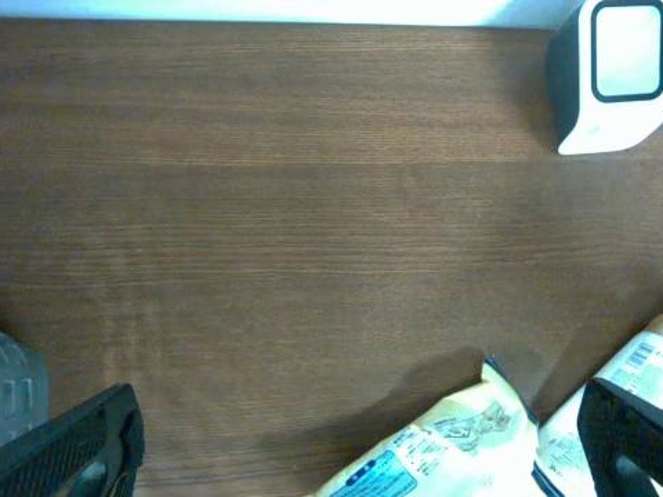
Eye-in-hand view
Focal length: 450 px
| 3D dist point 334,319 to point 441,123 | 0.217 metres. |
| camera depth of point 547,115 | 0.439 metres. |
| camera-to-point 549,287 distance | 0.407 metres. |
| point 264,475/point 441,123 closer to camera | Point 264,475. |
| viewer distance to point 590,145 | 0.418 metres. |
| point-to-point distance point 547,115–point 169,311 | 0.408 metres. |
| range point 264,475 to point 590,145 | 0.425 metres. |
